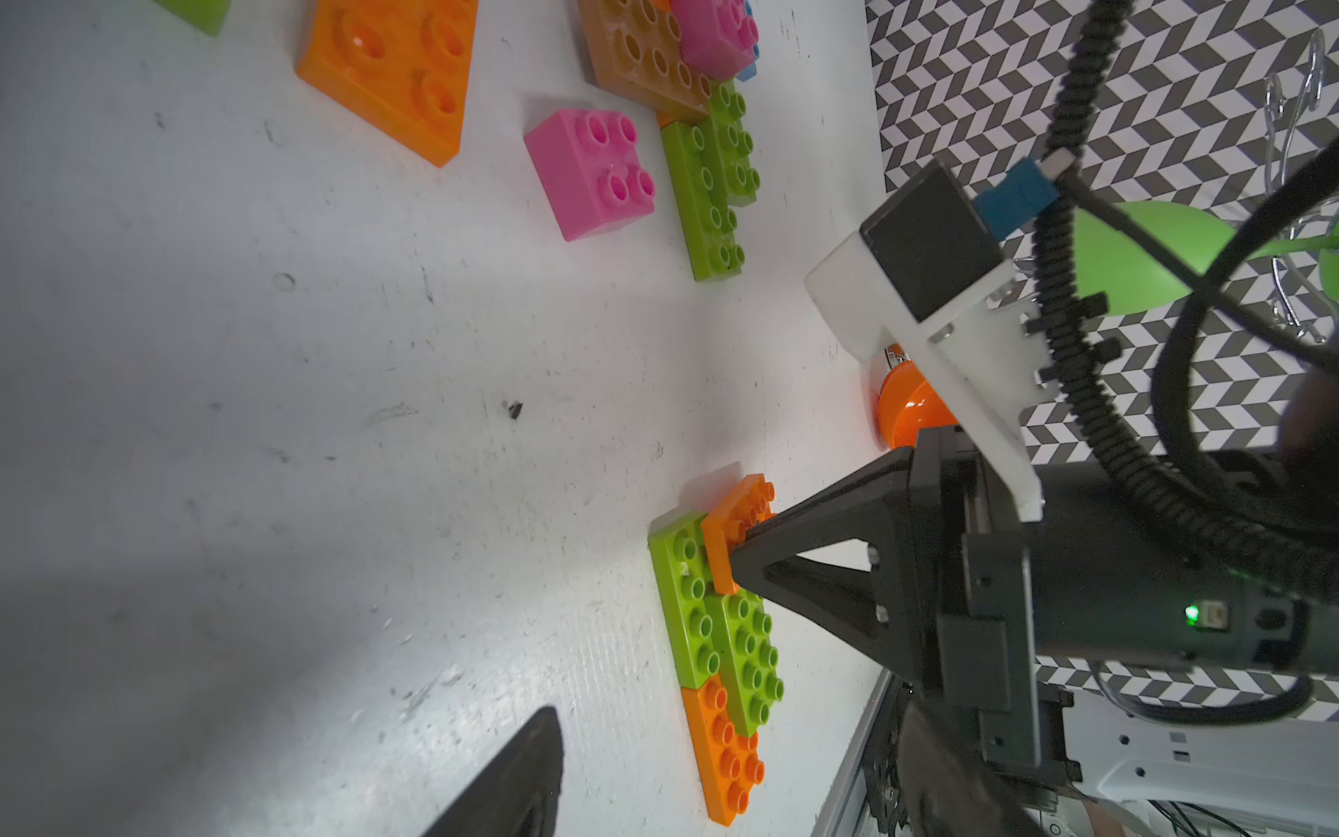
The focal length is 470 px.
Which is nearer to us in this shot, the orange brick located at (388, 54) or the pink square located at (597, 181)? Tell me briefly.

The orange brick is nearer.

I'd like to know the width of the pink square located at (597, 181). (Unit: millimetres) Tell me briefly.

I'd say 36 mm.

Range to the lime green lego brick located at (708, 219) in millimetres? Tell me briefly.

Around 220 mm.

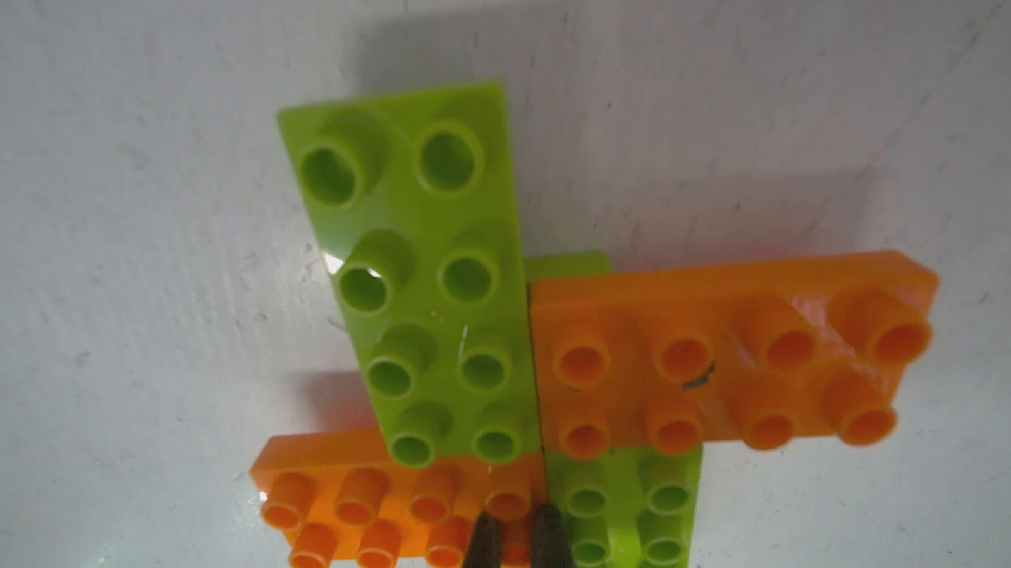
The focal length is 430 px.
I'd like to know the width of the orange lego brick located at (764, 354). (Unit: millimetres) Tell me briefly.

I'd say 30 mm.

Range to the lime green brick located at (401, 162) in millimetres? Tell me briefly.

Around 62 mm.

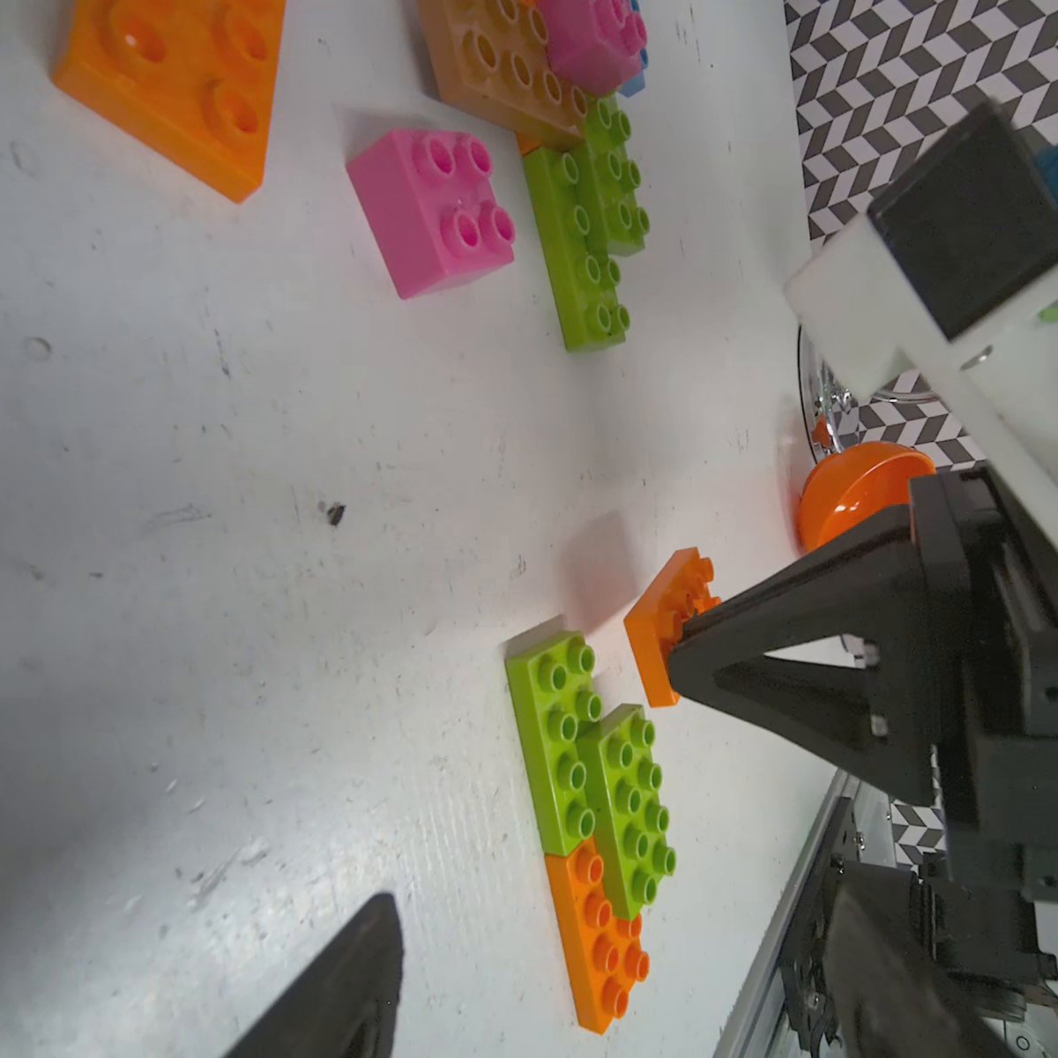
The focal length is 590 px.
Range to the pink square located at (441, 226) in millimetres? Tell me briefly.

Around 153 mm.

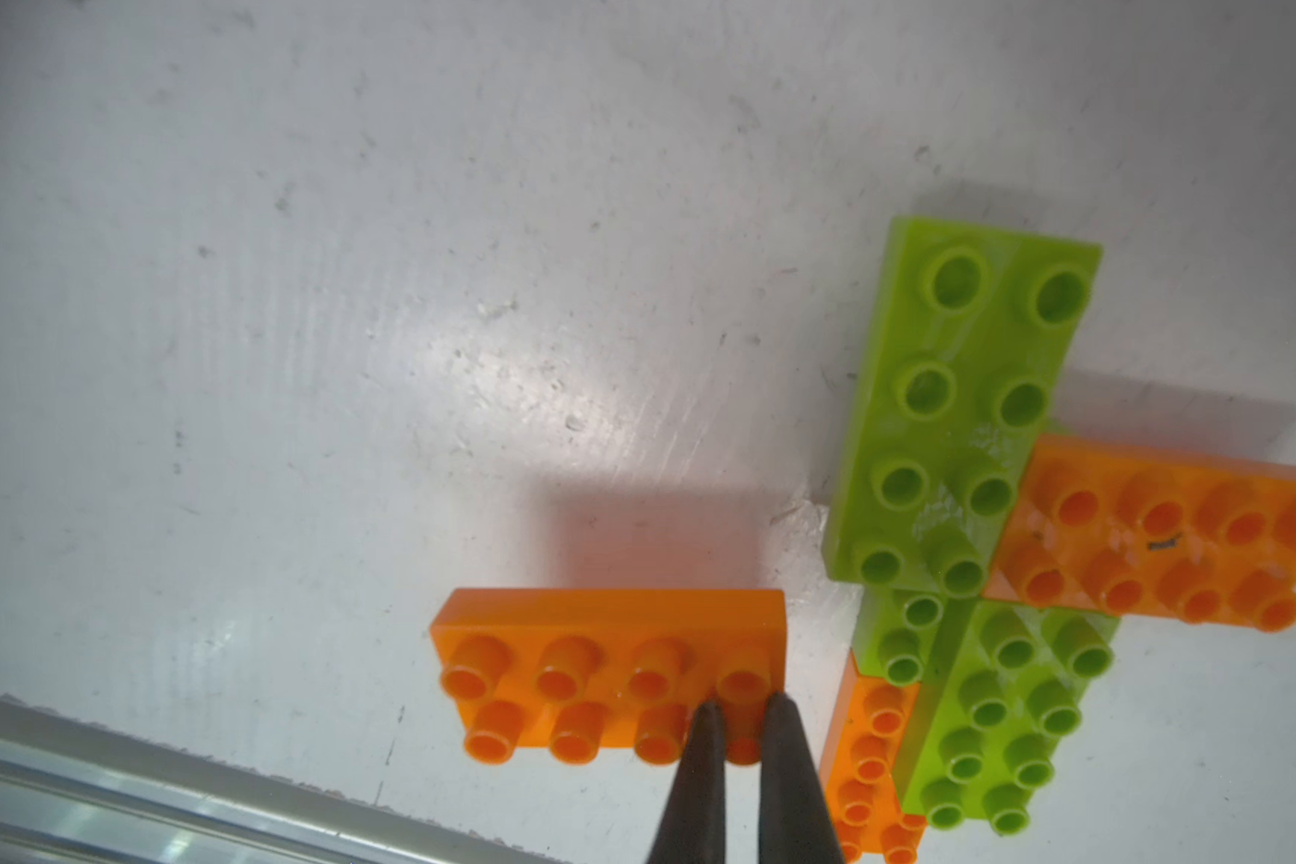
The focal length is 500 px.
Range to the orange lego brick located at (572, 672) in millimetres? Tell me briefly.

Around 89 mm.

